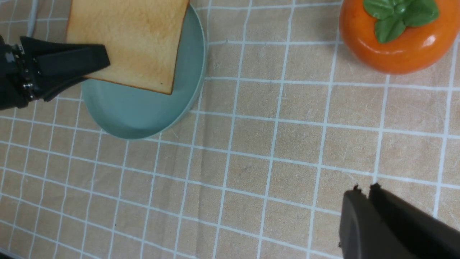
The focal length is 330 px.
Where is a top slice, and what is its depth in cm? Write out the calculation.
Location: (133, 25)
Opposite edges: (68, 26), (178, 47)
Size in pixels = √((178 − 68)² + (47 − 26)²) = 112 px
Physical size ≈ 11.4 cm
Distance = focal length × physical size ÷ size in pixels = 330 × 11.4 ÷ 112 = 33.6 cm
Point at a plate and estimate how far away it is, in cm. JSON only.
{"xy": [133, 112], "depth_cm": 41.5}
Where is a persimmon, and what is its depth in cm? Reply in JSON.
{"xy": [398, 40], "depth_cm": 24.8}
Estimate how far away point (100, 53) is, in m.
0.33
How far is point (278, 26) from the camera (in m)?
0.35
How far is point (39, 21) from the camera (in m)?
0.53
